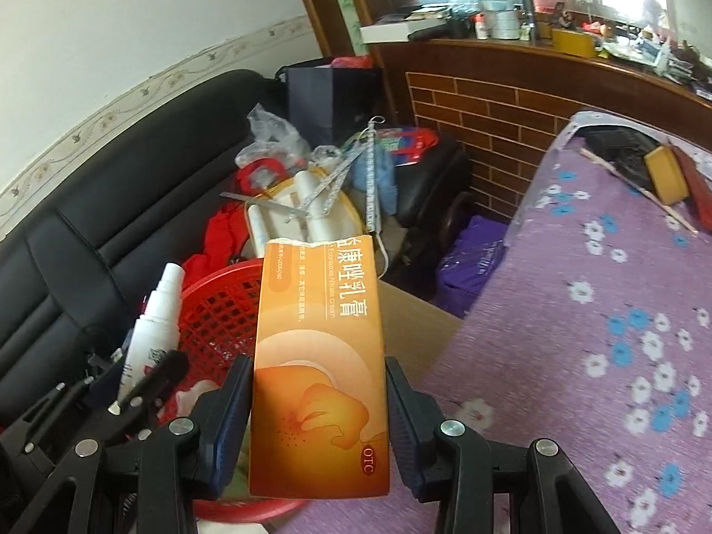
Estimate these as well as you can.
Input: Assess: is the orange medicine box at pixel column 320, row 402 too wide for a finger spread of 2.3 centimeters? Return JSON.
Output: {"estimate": true}
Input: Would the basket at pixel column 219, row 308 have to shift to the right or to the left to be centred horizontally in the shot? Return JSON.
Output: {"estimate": "right"}
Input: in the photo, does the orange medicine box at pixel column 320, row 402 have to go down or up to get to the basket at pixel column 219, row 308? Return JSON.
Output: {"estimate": "up"}
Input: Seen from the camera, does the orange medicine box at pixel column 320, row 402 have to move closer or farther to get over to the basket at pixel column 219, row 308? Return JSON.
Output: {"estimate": "farther"}
